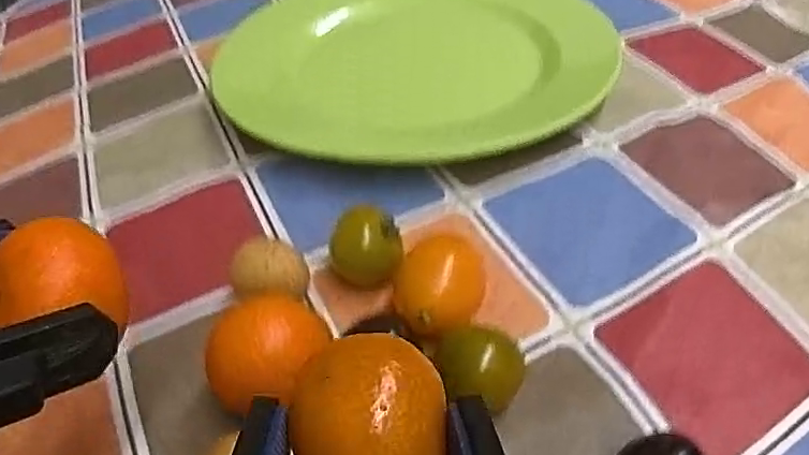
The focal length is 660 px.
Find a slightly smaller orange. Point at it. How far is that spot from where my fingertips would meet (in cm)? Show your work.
Where the fingertips would meet: pixel (371, 418), depth ≈ 12.9 cm
Slightly smaller orange: pixel (437, 289), depth ≈ 20.7 cm
Forward = object depth - fingertip depth = 20.7 - 12.9 = 7.8 cm
Right of the fingertips ≈ 2.1 cm
Down from the fingertips ≈ -2.0 cm
Straight-line distance = sqrt(forward^2 + right^2 + down^2) = sqrt(7.8^2 + 2.1^2 + (-2.0)^2) = 8.3 cm
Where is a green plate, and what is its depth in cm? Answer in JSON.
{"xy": [400, 65], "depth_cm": 35.3}
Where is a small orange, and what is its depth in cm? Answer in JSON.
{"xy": [48, 264], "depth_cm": 13.7}
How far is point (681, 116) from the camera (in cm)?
30.2
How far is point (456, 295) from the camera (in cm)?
20.7
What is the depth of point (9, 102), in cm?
40.4
